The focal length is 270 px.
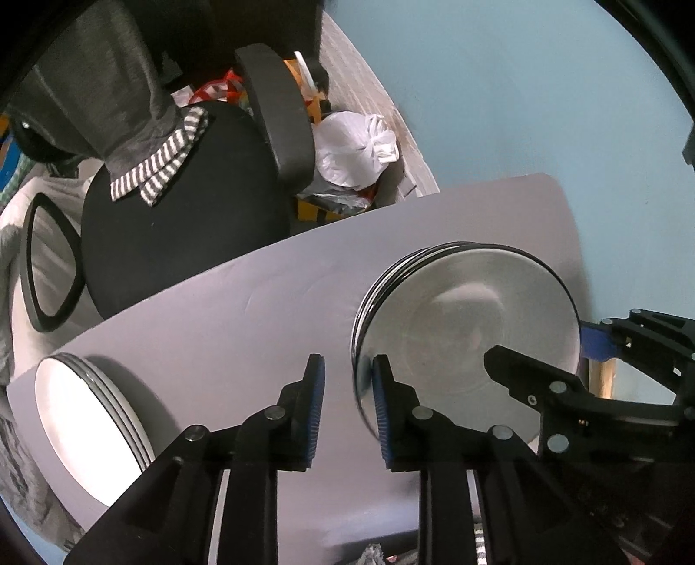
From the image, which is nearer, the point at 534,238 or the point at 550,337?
the point at 550,337

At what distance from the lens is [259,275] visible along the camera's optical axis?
18.9cm

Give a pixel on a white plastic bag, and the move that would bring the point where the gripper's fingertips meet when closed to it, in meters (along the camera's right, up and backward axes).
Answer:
(352, 148), offset (0.016, 0.353, -0.398)

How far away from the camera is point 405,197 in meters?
0.636

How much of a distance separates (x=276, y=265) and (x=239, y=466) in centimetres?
15.4

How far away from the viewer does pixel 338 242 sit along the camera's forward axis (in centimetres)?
19.6

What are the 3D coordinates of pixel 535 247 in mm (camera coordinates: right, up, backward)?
(194, 45, -217)

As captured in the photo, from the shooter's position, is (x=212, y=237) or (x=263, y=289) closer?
(x=263, y=289)

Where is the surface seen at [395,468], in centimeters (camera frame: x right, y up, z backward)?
(1.4, -5.0, -6.2)

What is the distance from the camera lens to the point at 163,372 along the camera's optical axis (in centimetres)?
17.9

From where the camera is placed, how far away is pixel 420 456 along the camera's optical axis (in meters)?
0.062

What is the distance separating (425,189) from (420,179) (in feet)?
0.093

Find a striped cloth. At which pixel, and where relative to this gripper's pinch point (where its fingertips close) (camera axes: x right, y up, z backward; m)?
[161, 170], offset (-0.343, 0.262, -0.238)

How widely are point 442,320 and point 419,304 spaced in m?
0.019

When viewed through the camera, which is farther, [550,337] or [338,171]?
[338,171]

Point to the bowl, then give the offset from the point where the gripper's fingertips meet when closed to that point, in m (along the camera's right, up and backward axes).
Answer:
(469, 343), offset (0.076, 0.003, -0.017)

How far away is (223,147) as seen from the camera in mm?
392

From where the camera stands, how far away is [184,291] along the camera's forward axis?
18.1cm

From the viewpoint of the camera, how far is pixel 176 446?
0.185 feet

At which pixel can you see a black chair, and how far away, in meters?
(183, 235), 0.396 meters

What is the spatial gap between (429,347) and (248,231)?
0.360 m
